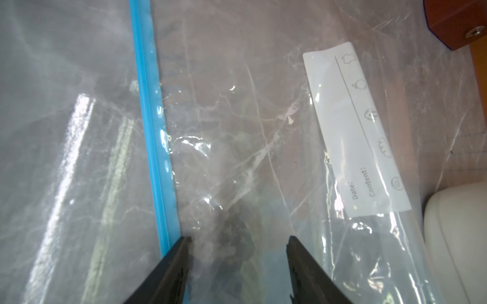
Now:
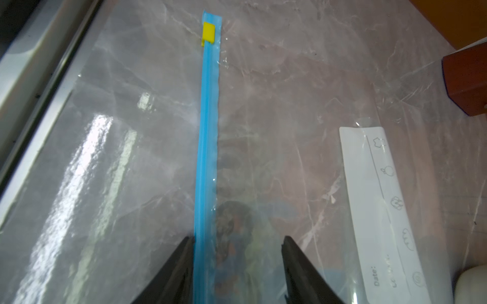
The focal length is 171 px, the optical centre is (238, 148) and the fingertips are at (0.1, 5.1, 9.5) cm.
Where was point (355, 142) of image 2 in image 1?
[322, 64]
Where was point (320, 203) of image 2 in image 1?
[275, 123]
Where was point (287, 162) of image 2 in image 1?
[234, 80]
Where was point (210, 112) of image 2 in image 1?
[142, 17]
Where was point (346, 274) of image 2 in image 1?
[305, 190]
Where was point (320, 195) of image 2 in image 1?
[275, 115]
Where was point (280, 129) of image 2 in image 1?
[227, 46]
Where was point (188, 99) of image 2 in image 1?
[109, 6]
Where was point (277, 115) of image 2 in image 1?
[222, 32]
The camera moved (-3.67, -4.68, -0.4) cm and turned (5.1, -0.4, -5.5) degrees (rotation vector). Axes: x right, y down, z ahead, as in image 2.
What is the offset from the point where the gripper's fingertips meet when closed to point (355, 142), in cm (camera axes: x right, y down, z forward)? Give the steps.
In image 1: (322, 64)
Lens distortion: small, but non-square pixels can throw off triangulation
Depth by eye ≈ 17.9 cm
Right of the camera ≈ 12.4 cm
Down from the camera ≈ -0.6 cm
From the fingertips = (right, down, depth) - fingertips = (12.4, -0.6, 17.9) - (0.1, 5.1, 9.5) = (12.3, -5.7, 8.4) cm
Would the fingertips close on that exact spot? no
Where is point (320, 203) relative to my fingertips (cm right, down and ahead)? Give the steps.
In image 1: (275, 123)
Lens distortion: small, but non-square pixels can throw off triangulation
Depth by eye ≈ 14.4 cm
Right of the camera ≈ 7.0 cm
Down from the camera ≈ 4.3 cm
From the fingertips = (right, down, depth) - fingertips = (7.0, 4.3, 14.4) - (0.1, 5.1, 9.5) = (6.9, -0.8, 4.9) cm
Would the fingertips close on that exact spot? no
